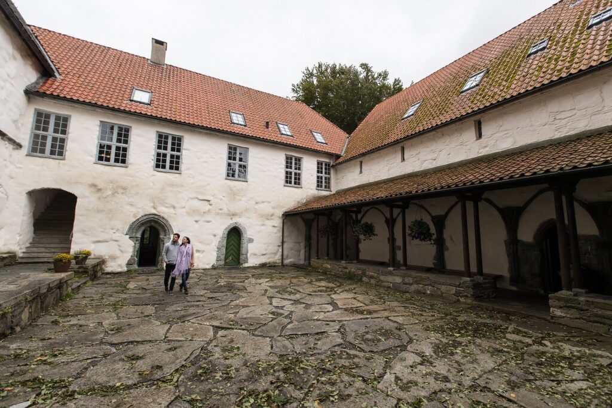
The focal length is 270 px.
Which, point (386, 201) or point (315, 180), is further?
point (315, 180)

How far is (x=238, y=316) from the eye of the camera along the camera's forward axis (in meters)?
5.26

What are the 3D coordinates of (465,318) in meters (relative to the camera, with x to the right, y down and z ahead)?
(3.16, 2.27, 5.31)

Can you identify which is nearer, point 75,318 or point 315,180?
point 75,318

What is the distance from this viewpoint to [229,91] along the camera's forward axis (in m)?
16.2

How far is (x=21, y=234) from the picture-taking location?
934 cm

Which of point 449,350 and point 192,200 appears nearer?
point 449,350

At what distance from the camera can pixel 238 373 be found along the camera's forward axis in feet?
10.3

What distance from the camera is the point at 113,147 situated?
10906 millimetres

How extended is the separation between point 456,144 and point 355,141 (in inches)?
264

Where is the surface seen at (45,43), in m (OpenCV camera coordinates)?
(-11.87, -7.32, 12.21)

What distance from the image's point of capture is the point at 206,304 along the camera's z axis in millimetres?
6191

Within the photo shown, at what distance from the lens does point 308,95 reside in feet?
78.7

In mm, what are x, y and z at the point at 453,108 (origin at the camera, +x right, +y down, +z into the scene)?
(5680, -3687, 10344)

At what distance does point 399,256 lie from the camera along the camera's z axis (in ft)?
38.5

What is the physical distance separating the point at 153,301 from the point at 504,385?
675cm

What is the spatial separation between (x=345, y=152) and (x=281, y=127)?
4048 millimetres

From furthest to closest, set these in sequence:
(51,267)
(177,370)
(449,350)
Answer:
1. (51,267)
2. (449,350)
3. (177,370)

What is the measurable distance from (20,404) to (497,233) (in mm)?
10772

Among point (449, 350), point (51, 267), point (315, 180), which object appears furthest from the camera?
point (315, 180)

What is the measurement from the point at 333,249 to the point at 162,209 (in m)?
9.05

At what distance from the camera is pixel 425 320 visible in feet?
16.9

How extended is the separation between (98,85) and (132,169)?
13.2 feet
